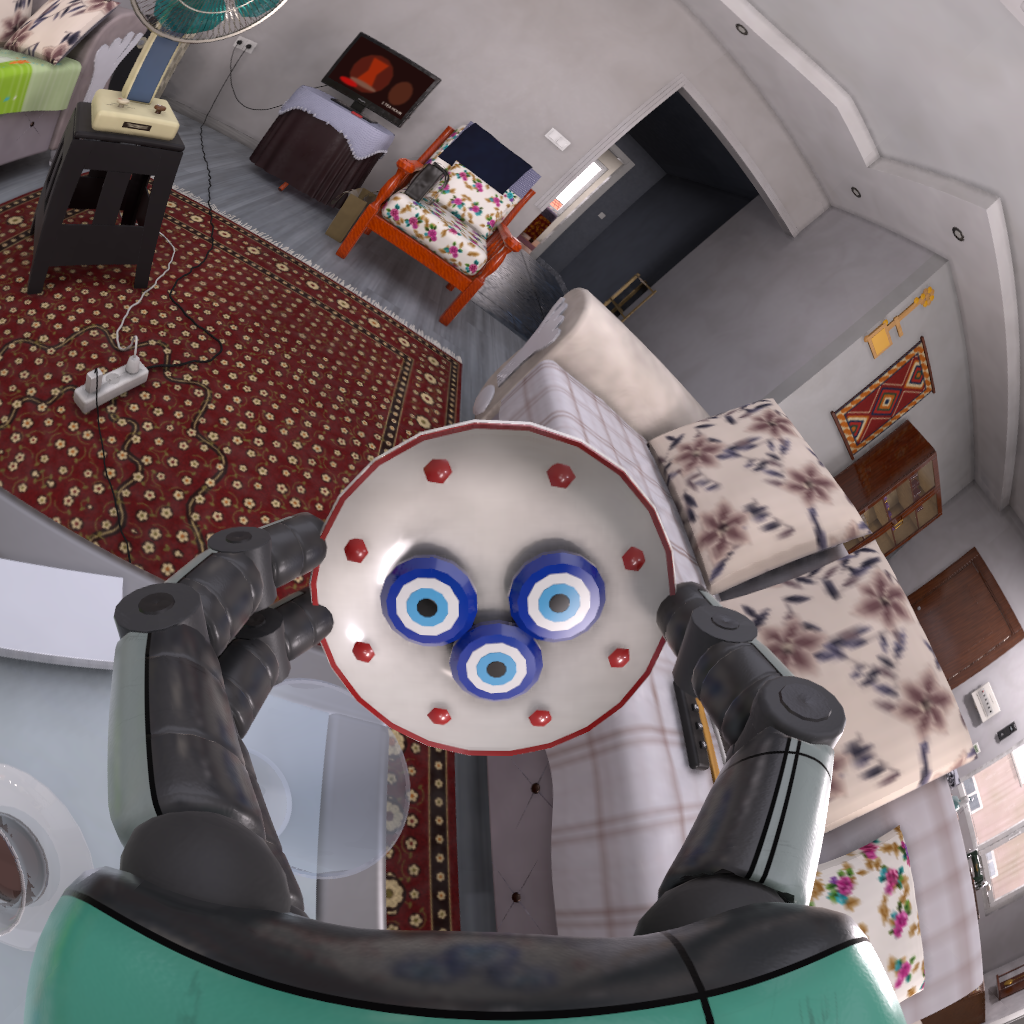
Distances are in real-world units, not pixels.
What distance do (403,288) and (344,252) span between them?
0.386 meters

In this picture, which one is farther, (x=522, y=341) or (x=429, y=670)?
(x=522, y=341)

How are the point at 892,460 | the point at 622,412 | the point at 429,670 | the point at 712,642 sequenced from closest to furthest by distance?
the point at 712,642, the point at 429,670, the point at 622,412, the point at 892,460

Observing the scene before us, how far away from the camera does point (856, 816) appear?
2.044ft

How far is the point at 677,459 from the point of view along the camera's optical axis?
1.395m

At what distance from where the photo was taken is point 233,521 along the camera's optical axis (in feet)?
2.749

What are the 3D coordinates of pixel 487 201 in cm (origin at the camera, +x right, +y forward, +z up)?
(-13.4, 210.6, 169.9)

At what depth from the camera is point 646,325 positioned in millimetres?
3679

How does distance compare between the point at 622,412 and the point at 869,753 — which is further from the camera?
the point at 622,412

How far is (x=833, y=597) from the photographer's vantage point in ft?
2.942

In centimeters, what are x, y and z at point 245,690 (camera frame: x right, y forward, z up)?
(-5.8, 8.3, -3.9)

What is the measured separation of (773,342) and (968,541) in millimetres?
2995

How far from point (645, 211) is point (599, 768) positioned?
21.280 ft

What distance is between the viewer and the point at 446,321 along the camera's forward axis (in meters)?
2.187

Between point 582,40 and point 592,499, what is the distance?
3289 mm

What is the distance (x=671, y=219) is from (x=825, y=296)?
119.18 inches

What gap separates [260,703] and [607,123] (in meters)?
3.298

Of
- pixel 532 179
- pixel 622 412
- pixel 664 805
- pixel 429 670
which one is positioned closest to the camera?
pixel 429 670

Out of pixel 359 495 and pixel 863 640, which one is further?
pixel 863 640

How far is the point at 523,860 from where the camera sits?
0.625 metres

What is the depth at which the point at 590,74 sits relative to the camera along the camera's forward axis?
1.874 meters

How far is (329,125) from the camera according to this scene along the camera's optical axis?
65.41 inches

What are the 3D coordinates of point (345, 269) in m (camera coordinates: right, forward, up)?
(-0.780, 1.841, 1.135)
